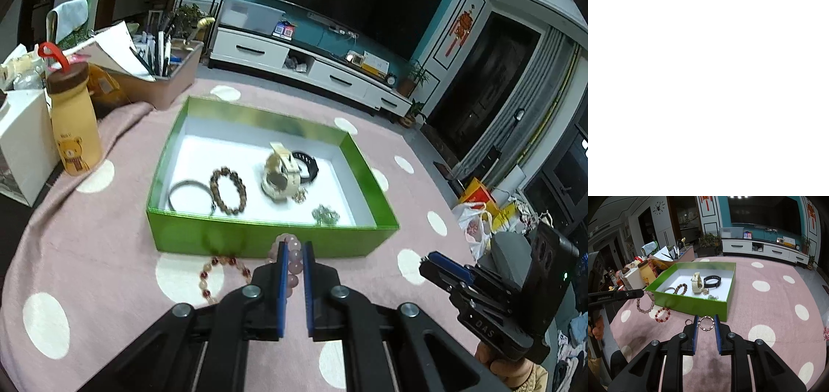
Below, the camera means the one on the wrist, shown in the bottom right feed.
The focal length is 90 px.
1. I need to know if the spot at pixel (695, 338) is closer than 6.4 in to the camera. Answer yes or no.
Yes
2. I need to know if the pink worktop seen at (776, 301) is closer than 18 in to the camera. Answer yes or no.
Yes
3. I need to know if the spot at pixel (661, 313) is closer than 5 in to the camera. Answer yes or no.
No
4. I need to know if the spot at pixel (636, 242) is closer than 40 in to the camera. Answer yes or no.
No
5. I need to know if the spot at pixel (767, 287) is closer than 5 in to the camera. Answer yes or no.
No
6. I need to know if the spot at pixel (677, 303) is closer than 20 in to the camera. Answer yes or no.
Yes
